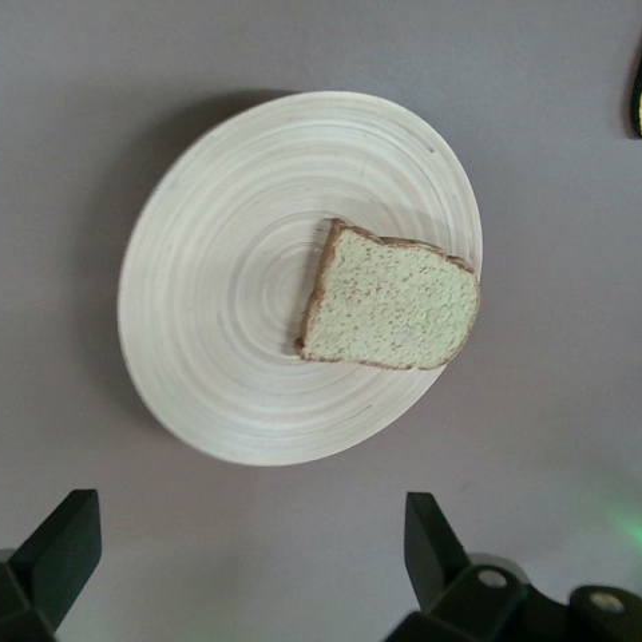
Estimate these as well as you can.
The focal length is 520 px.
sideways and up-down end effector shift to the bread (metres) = right: 0.099 and up: 0.057
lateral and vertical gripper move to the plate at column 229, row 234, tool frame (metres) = left: 0.031 and up: 0.110
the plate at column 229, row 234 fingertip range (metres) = 0.251
